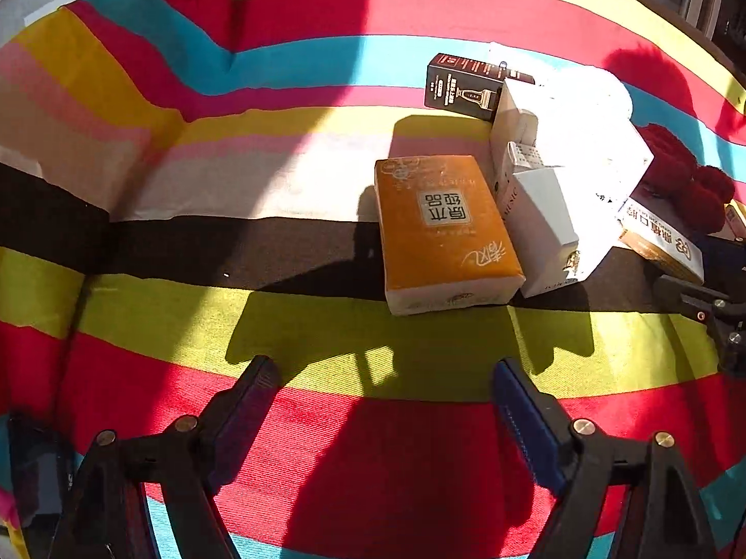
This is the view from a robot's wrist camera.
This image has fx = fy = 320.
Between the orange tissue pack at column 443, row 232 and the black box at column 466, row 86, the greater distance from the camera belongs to the black box.
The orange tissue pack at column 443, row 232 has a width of 51 mm.
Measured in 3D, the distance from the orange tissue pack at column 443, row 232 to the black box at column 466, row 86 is 153 mm.
